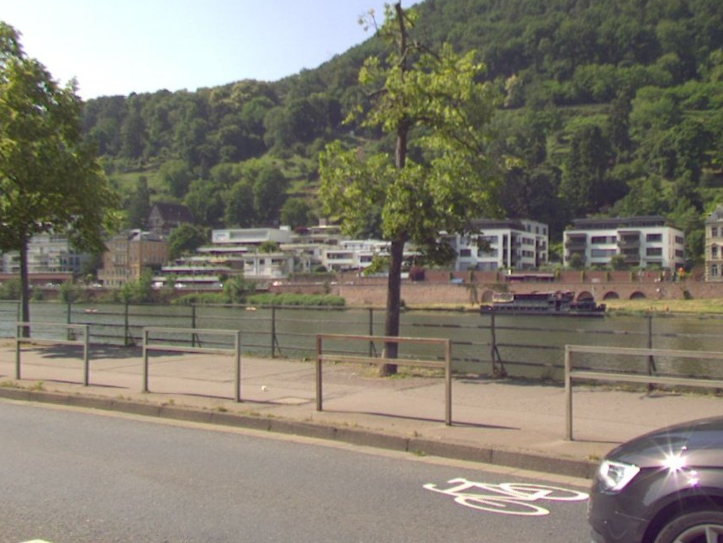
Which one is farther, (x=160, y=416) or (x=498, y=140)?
(x=498, y=140)

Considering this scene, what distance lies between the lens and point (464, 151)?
14.4 metres

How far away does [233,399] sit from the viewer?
13.0 metres

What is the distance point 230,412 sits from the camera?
1138cm

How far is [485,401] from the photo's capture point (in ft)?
38.8

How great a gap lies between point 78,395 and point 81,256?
10144 millimetres

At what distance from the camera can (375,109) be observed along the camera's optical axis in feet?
42.6

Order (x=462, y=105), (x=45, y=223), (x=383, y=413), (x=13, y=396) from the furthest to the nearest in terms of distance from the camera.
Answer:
(x=45, y=223)
(x=13, y=396)
(x=462, y=105)
(x=383, y=413)

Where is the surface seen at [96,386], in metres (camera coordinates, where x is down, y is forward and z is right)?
(1.95, 15.02, -4.60)

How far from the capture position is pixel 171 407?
473 inches

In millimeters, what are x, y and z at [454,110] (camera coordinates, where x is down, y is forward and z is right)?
(-2416, 12921, 1455)

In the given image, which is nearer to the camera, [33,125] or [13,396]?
[13,396]

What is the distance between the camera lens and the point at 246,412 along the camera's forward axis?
1152cm

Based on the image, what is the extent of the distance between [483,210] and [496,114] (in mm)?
2134

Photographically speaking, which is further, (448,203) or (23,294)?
(23,294)

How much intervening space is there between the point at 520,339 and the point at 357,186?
145 inches

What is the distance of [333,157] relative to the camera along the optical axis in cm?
1503

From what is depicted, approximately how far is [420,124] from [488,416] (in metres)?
5.18

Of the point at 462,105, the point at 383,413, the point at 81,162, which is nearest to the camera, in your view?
the point at 383,413

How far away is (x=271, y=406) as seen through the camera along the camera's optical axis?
12.0 meters

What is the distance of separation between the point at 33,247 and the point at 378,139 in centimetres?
1237

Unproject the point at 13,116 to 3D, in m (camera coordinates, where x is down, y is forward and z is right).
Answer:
(-3.66, 21.05, -8.41)

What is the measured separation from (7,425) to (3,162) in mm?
12087
